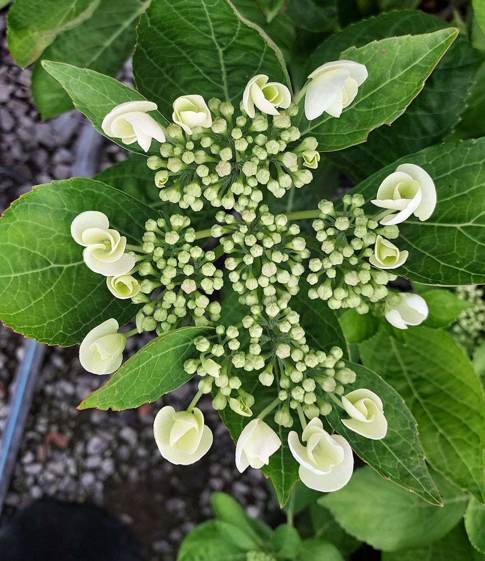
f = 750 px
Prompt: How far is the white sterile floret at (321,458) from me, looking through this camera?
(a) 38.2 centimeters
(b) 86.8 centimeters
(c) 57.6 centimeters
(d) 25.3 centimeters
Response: (d) 25.3 centimeters

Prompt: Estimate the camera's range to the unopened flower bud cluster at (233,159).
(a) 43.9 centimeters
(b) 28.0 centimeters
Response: (b) 28.0 centimeters

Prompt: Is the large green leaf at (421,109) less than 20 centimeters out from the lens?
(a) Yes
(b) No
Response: (b) No

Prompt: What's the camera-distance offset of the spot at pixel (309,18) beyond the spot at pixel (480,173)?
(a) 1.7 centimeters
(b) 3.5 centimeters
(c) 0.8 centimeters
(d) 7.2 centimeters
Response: (d) 7.2 centimeters

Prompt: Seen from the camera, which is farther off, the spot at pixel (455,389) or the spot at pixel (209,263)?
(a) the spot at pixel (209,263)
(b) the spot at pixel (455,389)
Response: (b) the spot at pixel (455,389)

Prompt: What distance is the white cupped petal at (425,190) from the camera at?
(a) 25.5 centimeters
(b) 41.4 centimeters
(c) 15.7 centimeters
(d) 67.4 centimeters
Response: (a) 25.5 centimeters

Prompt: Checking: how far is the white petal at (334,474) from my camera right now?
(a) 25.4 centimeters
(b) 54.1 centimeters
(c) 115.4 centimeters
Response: (a) 25.4 centimeters

